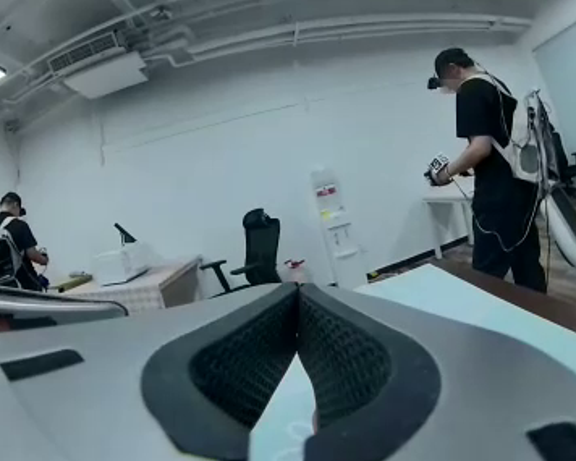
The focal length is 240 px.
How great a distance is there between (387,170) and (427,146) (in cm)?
61.5

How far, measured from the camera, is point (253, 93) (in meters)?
2.426

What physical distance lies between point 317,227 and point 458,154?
1945mm

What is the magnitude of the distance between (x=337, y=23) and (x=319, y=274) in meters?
2.602

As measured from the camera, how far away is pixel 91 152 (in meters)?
2.510

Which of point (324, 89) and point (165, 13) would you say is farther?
point (324, 89)

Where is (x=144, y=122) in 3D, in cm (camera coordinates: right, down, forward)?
(-171.6, -119.1, 247.0)

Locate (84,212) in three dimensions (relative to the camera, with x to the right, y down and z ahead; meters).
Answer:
(-2.509, -0.091, 2.594)

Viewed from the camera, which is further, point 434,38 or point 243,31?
point 434,38

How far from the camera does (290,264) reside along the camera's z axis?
92.60 inches

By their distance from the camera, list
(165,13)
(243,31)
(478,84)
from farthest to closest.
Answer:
(243,31), (165,13), (478,84)

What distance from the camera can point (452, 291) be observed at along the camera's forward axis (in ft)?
2.022

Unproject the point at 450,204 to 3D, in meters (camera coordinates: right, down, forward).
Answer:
(1.911, -0.228, 2.554)

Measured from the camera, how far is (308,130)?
8.103ft

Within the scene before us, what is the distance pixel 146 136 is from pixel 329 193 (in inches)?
85.71

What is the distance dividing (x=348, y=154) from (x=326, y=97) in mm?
701

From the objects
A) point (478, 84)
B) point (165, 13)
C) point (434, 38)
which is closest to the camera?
point (478, 84)

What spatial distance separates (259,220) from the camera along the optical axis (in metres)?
2.060

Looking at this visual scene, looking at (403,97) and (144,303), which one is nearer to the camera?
(144,303)

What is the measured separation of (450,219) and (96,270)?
3571 millimetres

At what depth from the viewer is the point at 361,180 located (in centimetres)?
252.3

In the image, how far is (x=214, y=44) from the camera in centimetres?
181.9

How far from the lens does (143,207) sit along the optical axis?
2.582m
